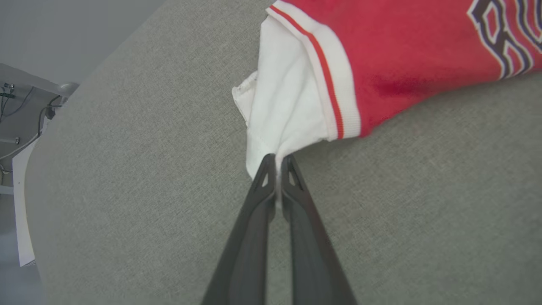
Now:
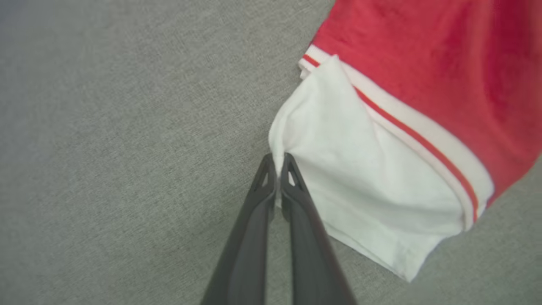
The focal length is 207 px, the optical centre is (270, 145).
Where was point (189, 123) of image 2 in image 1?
[218, 126]
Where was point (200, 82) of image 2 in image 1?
[223, 95]
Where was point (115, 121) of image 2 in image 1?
[167, 132]
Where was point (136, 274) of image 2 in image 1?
[186, 248]
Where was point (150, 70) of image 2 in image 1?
[188, 93]
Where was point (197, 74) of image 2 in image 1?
[221, 89]
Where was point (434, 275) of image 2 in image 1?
[451, 237]
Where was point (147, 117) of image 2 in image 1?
[188, 126]
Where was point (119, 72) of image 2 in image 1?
[167, 98]
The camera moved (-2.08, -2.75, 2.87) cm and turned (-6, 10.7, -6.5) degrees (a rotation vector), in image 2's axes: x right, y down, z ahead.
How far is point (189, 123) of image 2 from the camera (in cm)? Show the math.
Match in image 1: (218, 126)
Lens distortion: small
With the camera's turn undone = (218, 126) rotated by (6, -10.7, 6.5) degrees = (177, 93)
Disparity in y = 93 - 123 = -30 px
Pixels from centre = 93 - 145 = -52 px
Depth = (focal length * move down - pixels from centre * move ahead) / disparity = (207 * (-2.75) - (-52) * 2.87) / (-30) = (-569.25 - (-149.24)) / (-30) = -420.01 / (-30) = 14.0 cm
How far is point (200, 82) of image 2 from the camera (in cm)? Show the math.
Match in image 1: (223, 95)
Lens distortion: small
With the camera's turn undone = (223, 95) rotated by (6, -10.7, 6.5) degrees = (186, 60)
Disparity in y = 60 - 82 = -22 px
Pixels from centre = 60 - 145 = -85 px
Depth = (focal length * move down - pixels from centre * move ahead) / disparity = (207 * (-2.75) - (-85) * 2.87) / (-22) = (-569.25 - (-243.95)) / (-22) = -325.3 / (-22) = 14.8 cm
